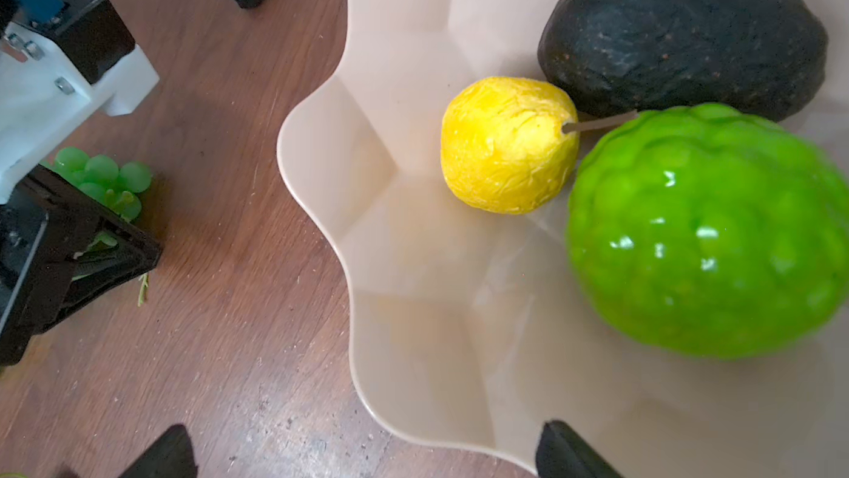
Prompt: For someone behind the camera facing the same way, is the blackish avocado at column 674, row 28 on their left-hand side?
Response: no

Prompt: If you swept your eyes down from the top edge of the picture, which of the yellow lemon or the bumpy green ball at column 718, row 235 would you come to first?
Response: the yellow lemon

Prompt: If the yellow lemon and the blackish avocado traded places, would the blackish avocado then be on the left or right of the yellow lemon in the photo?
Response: left

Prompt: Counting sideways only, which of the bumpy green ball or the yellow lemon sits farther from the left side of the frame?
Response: the bumpy green ball

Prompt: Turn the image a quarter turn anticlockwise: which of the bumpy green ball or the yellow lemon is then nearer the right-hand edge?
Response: the bumpy green ball

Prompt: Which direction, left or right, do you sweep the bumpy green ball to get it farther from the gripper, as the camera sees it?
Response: right

